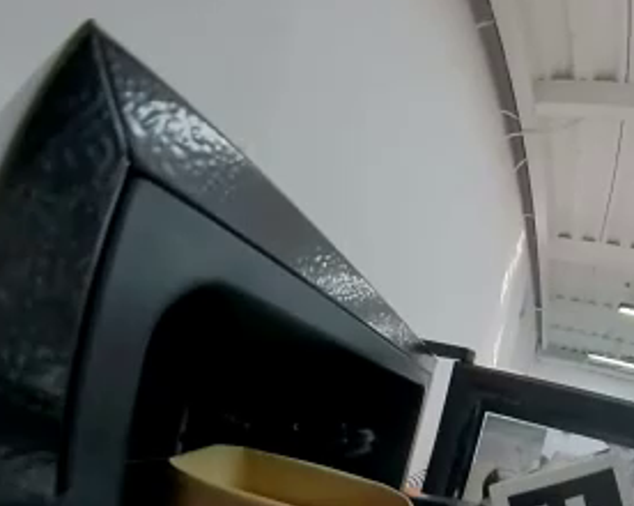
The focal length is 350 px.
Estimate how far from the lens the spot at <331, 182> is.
about 77.7 cm
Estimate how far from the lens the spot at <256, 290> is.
about 9.8 cm
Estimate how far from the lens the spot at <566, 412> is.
about 25.9 cm
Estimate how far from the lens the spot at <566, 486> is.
about 10.4 cm
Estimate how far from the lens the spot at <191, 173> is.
about 7.8 cm
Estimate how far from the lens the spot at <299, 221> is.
about 11.5 cm
